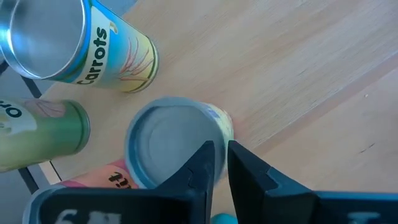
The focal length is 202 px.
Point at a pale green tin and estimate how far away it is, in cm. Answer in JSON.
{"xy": [44, 134], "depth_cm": 18.7}
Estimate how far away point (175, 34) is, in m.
0.208
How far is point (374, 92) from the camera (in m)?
0.292
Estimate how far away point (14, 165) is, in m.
0.169
